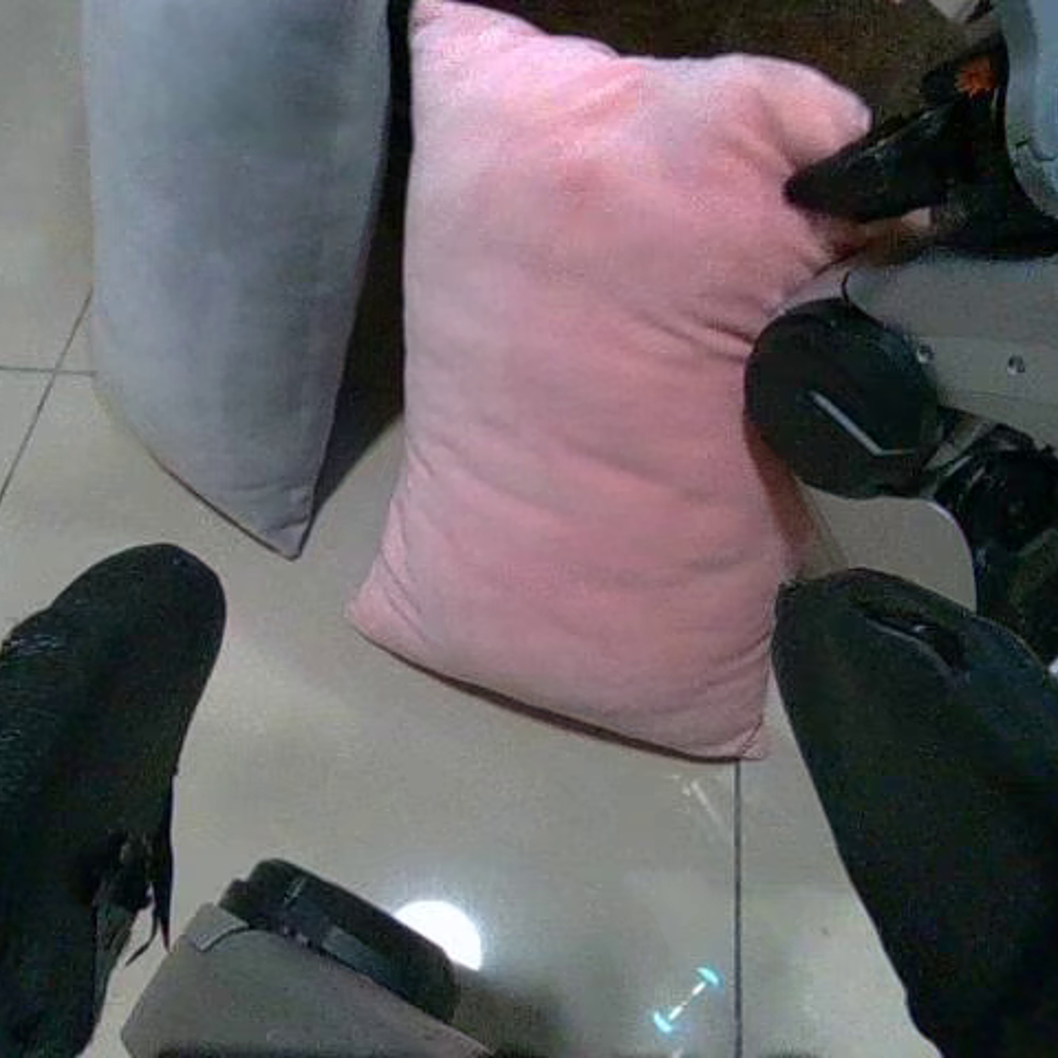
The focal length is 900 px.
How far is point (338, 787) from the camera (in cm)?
59.4
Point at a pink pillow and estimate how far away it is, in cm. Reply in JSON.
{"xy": [596, 534], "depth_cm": 48.4}
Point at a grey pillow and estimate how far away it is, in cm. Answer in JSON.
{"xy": [239, 111], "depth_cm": 47.5}
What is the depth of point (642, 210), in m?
0.401
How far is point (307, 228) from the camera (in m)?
0.514
